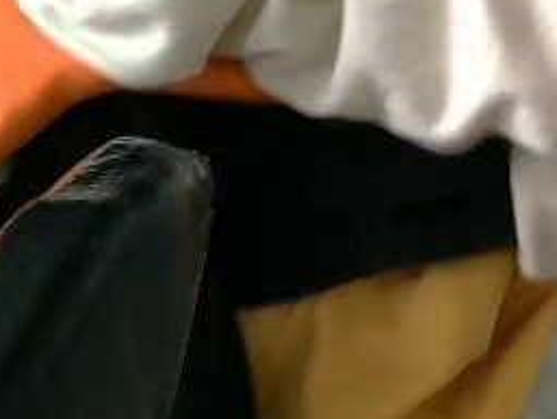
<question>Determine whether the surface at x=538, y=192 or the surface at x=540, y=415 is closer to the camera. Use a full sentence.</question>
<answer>When the surface at x=538, y=192 and the surface at x=540, y=415 are compared by distance to the camera, the closer is the surface at x=538, y=192.</answer>
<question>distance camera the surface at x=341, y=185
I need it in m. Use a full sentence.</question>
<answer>The camera sees the surface at x=341, y=185 at a depth of 0.270 metres.</answer>
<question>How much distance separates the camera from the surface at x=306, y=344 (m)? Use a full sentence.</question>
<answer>From the viewpoint of this photo, the surface at x=306, y=344 is 0.291 metres away.</answer>
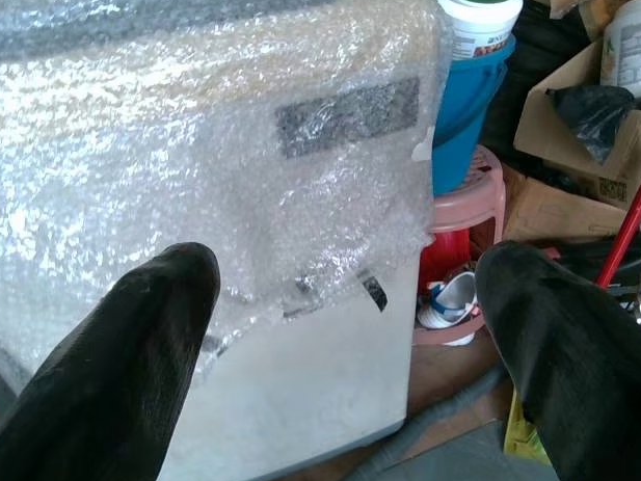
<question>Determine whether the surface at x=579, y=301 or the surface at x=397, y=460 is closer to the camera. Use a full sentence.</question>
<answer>When the surface at x=579, y=301 and the surface at x=397, y=460 are compared by distance to the camera, the closer is the surface at x=579, y=301.</answer>
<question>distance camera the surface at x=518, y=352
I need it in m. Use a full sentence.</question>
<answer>The camera sees the surface at x=518, y=352 at a depth of 0.084 metres.</answer>
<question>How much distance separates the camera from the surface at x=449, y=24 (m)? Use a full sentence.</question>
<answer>From the viewpoint of this photo, the surface at x=449, y=24 is 0.363 metres away.</answer>
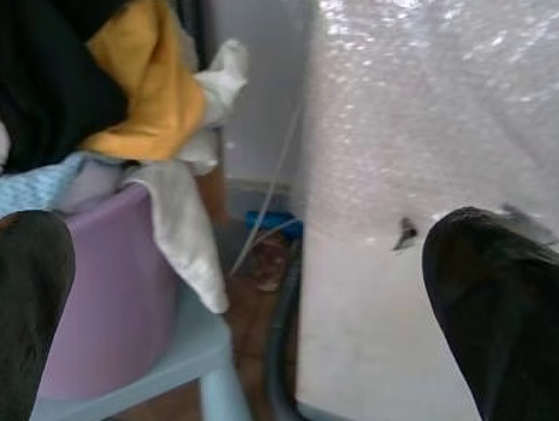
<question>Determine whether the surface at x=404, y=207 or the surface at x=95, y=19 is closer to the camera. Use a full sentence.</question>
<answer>When the surface at x=404, y=207 and the surface at x=95, y=19 are compared by distance to the camera, the closer is the surface at x=95, y=19.</answer>
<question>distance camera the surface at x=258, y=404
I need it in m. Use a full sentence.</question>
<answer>The camera sees the surface at x=258, y=404 at a depth of 0.984 metres.</answer>
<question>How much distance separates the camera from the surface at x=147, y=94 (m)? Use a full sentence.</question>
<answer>From the viewpoint of this photo, the surface at x=147, y=94 is 0.501 metres away.</answer>
